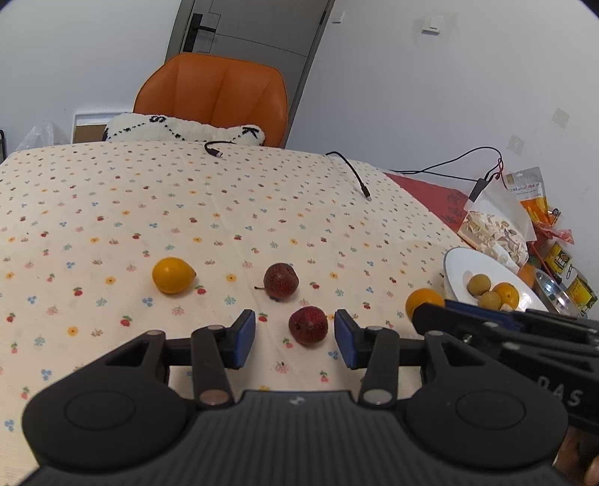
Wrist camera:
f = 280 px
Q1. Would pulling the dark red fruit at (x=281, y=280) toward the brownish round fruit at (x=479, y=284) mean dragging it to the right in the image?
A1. yes

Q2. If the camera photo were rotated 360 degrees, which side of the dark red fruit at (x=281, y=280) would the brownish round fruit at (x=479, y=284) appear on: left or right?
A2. right

